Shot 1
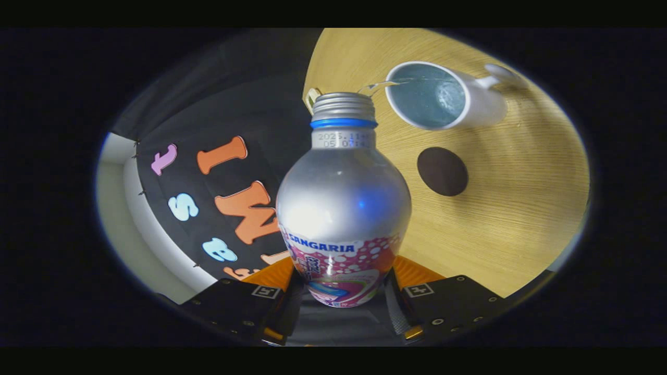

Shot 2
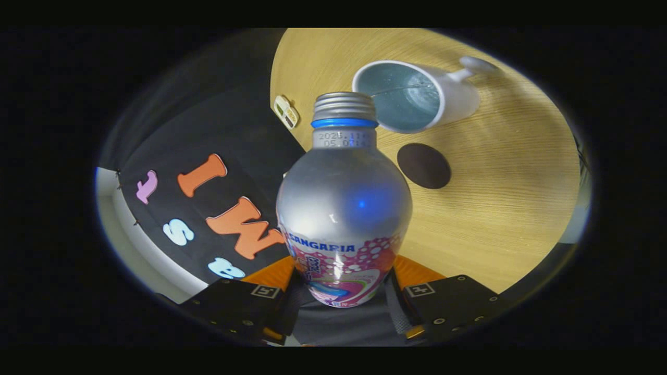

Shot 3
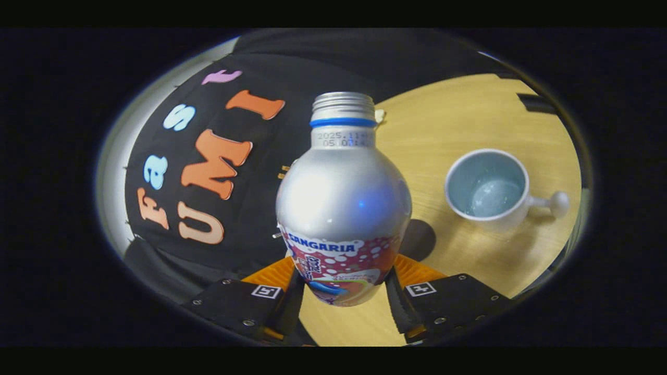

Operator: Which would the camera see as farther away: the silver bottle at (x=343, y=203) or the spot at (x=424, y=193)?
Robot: spot at (x=424, y=193)
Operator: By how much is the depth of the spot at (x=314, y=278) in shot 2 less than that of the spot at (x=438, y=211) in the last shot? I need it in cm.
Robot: 11.3
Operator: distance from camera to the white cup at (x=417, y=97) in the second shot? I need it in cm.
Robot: 14.1
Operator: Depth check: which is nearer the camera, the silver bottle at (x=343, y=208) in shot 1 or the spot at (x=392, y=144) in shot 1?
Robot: silver bottle at (x=343, y=208) in shot 1
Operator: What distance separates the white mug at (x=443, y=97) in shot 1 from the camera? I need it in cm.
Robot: 12.6
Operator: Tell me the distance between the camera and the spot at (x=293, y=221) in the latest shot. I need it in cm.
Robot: 7.3
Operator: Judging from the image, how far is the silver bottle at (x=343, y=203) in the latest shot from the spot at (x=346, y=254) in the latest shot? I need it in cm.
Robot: 2.7
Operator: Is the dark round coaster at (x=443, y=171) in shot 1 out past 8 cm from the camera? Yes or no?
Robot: yes
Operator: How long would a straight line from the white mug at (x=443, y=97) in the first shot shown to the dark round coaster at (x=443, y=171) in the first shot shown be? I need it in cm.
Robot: 11.1
